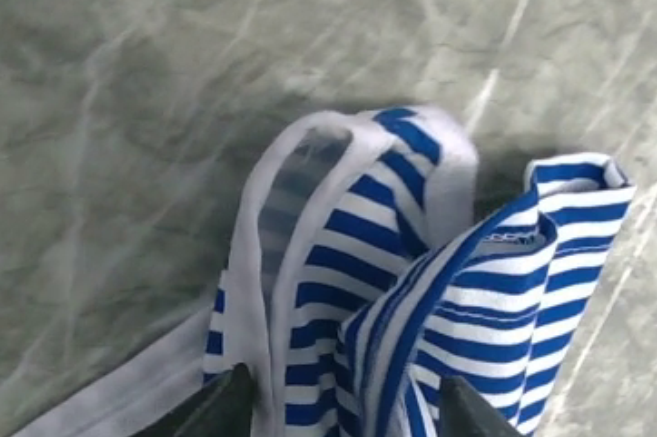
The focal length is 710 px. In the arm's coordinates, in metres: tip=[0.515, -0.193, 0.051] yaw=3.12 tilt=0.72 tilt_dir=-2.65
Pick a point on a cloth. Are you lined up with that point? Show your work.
Cloth: pixel (363, 289)
Where the gripper would land if lowered vertically: (299, 349)
Offset right in the picture ≈ 0.020 m
Offset up in the picture ≈ 0.007 m
Picture right, in the arm's axes = (cos(yaw), sin(yaw)) = (cos(3.12), sin(3.12)) = (-1.000, 0.022)
Picture up, in the arm's axes = (-sin(yaw), cos(yaw)) = (-0.022, -1.000)
Move = offset right · picture right + offset up · picture up = 0.020 · (-1.000, 0.022) + 0.007 · (-0.022, -1.000) = (-0.020, -0.007) m
Goal = tip + move = (0.515, -0.193) + (-0.020, -0.007) = (0.495, -0.200) m
Length of the move = √((-0.020)² + (-0.007)²) = 0.021 m
Lined up (within 0.02 m)? 0.021 ≥ 0.02, so no
